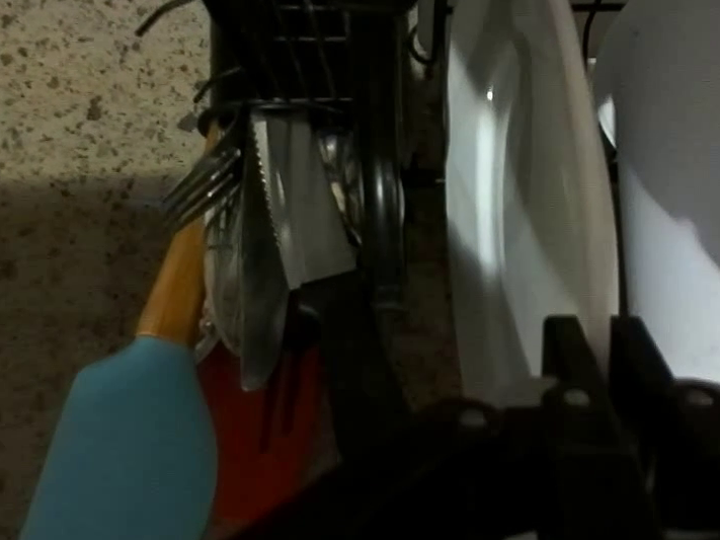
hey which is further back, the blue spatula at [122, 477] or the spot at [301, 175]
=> the spot at [301, 175]
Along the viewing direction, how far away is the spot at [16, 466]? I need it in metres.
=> 0.396 metres
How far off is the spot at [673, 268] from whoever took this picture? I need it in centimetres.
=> 20.6 centimetres
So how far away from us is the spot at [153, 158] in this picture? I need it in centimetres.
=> 41.7 centimetres
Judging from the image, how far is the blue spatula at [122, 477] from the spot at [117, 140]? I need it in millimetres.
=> 210 millimetres
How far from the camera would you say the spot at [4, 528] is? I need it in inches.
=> 15.4 inches
